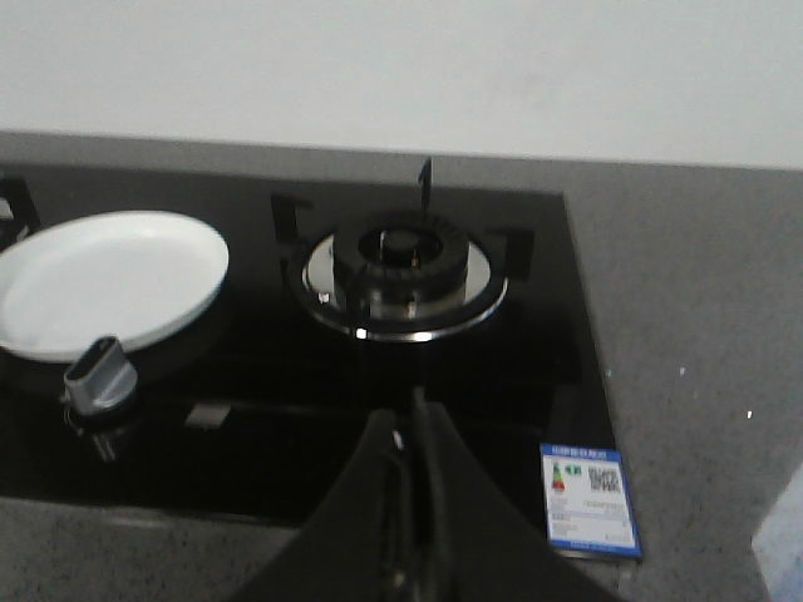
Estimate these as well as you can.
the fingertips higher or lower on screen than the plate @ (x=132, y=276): lower
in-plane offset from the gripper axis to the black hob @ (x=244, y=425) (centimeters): left: 10.0 and down: 14.4
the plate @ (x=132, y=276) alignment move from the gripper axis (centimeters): left: 22.0 and down: 9.8
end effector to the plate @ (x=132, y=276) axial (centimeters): 37.4
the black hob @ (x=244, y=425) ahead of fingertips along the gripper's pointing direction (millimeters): 230
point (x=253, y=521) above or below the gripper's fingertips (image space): below
